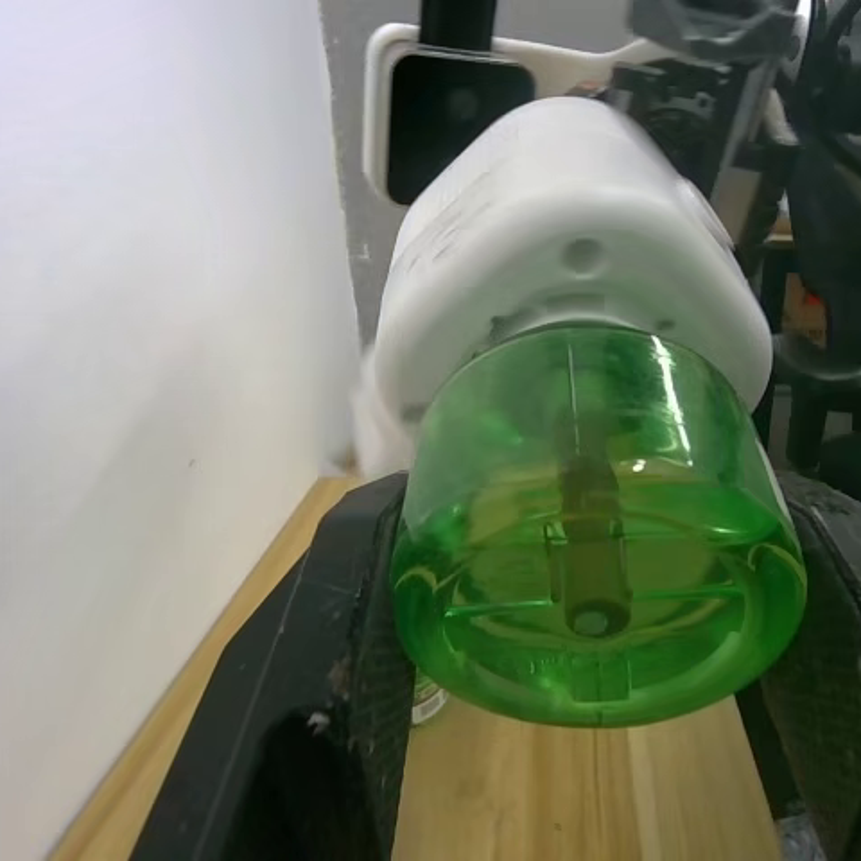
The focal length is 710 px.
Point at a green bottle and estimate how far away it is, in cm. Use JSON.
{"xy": [600, 573], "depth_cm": 6.8}
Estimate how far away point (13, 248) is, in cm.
26.4
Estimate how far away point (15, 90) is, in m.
0.267
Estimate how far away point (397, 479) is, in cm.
8.4
